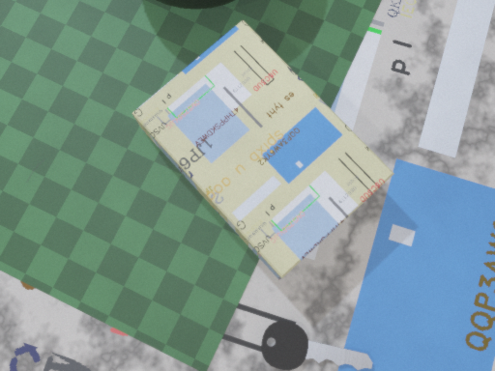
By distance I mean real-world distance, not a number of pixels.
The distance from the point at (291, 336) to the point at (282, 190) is 67 millimeters.
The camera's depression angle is 79°.
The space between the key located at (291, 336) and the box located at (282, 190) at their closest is 18 millimeters.
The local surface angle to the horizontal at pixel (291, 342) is 0°.
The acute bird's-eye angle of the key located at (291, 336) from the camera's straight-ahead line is 77°.
